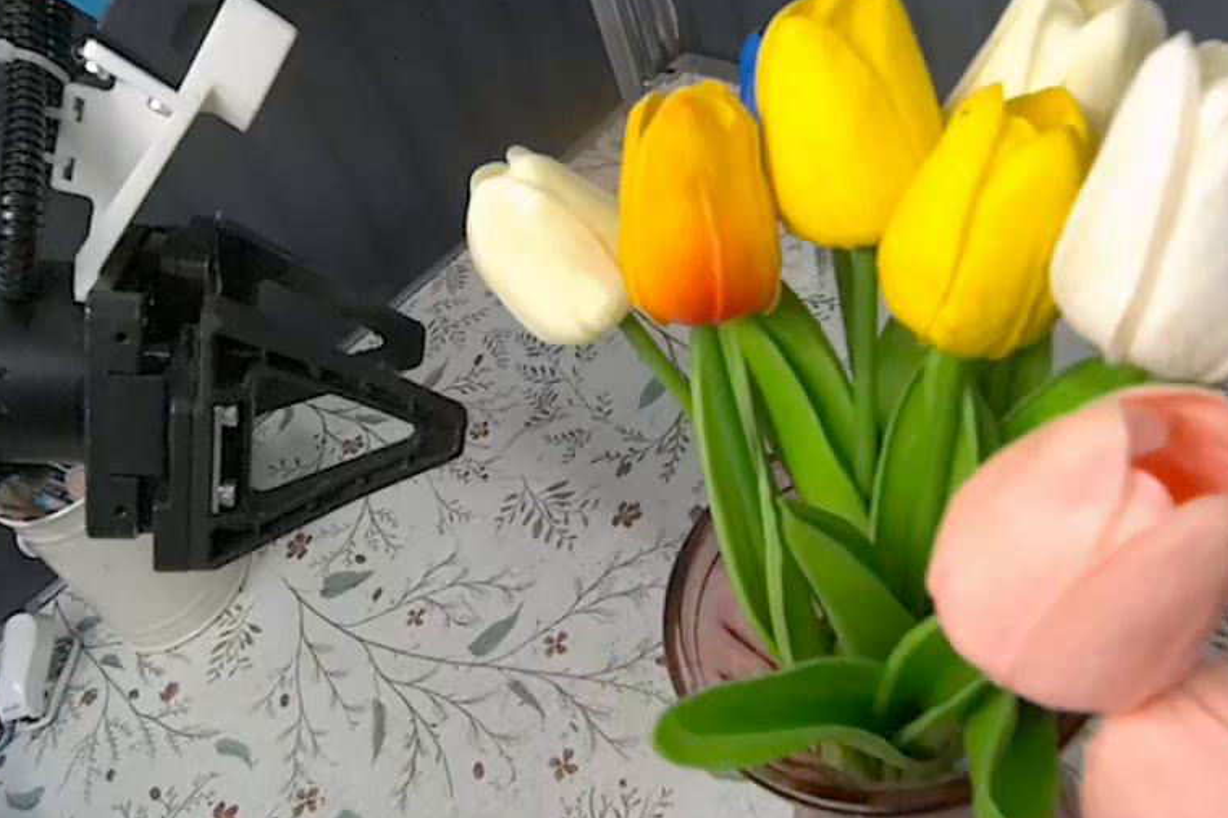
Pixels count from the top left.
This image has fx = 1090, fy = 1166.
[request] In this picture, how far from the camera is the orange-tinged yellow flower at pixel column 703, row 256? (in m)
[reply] 0.210
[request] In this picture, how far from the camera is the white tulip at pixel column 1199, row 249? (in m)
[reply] 0.151
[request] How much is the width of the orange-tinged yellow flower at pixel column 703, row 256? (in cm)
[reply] 2.9
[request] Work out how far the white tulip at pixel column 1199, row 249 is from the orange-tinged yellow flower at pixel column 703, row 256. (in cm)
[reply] 8.5
